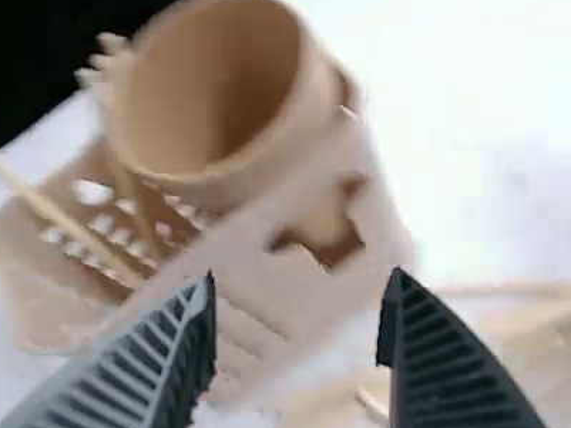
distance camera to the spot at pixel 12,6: 63.2 cm
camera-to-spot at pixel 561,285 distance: 32.8 cm
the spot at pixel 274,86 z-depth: 25.3 cm
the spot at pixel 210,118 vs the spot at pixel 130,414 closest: The spot at pixel 130,414
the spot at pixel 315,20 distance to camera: 42.3 cm
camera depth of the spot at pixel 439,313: 11.4 cm
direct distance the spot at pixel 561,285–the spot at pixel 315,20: 22.2 cm
